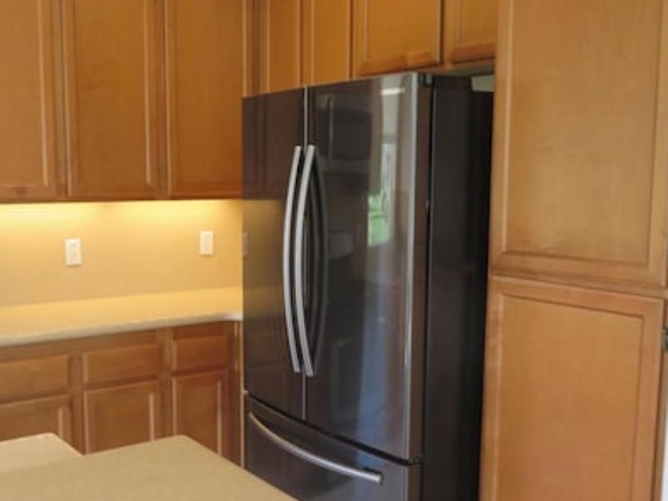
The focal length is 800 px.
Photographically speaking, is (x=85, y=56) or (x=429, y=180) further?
(x=85, y=56)

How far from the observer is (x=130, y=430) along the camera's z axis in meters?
2.94

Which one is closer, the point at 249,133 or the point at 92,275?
the point at 249,133

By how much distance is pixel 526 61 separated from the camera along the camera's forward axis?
6.75 ft

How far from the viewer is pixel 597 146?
191 centimetres

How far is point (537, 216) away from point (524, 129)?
0.22 m

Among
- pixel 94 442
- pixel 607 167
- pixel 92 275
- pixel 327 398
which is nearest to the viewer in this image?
pixel 607 167

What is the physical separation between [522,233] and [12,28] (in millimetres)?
1914

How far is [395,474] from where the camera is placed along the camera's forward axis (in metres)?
2.20

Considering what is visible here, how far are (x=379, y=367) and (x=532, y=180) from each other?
2.09 ft

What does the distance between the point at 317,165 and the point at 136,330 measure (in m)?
1.04

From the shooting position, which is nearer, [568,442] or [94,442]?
[568,442]

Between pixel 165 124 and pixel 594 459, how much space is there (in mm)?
2049

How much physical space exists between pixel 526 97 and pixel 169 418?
1.80 m

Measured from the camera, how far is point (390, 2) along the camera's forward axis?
2.81m

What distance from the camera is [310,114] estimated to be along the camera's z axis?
2372mm

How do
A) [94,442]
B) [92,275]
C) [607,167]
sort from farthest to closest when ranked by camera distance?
[92,275], [94,442], [607,167]

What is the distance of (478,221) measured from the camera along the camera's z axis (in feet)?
7.32

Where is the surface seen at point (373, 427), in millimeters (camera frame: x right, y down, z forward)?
(109, 496, 2249)

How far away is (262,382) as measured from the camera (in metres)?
2.67

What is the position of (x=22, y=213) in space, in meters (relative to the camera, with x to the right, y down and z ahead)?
(-1.24, -0.15, 3.15)

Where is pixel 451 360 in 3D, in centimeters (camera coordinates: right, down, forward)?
(32, 30, 221)

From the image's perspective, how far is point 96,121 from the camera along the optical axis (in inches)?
118
